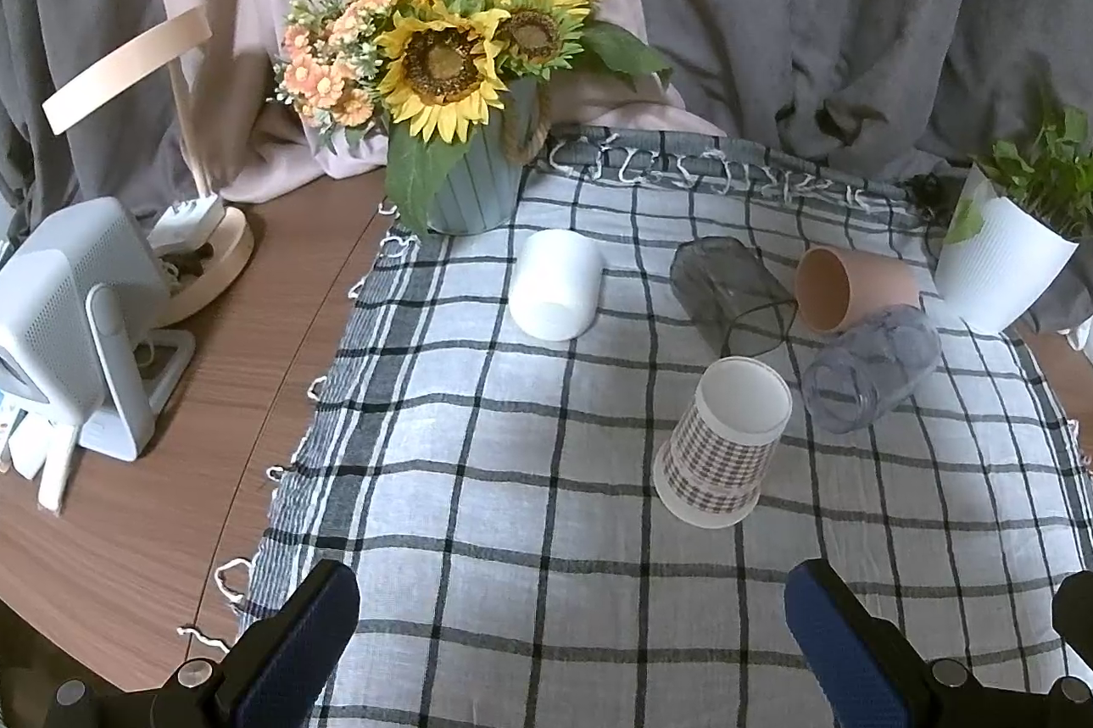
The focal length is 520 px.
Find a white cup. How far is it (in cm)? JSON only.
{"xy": [556, 282], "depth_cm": 35.7}
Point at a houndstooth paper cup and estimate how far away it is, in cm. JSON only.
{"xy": [711, 466], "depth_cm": 27.4}
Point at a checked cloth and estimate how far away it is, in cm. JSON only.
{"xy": [560, 657], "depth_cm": 26.9}
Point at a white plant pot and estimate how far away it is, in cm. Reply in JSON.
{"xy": [989, 275], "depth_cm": 38.1}
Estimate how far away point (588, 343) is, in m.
0.398
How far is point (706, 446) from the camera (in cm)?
26.7
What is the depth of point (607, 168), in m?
0.536
